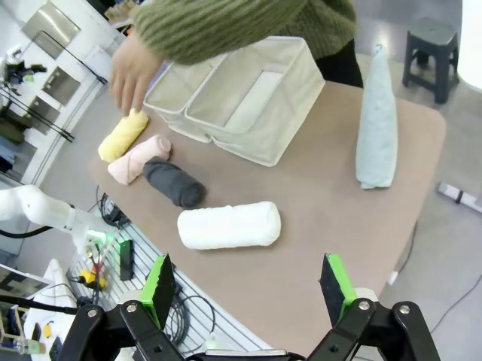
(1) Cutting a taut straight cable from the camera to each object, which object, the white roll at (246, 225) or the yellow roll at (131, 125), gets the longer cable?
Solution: The yellow roll.
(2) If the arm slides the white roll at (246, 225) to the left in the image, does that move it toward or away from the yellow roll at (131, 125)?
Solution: Toward.
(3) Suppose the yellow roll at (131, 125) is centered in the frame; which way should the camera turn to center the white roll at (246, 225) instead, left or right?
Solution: Right.
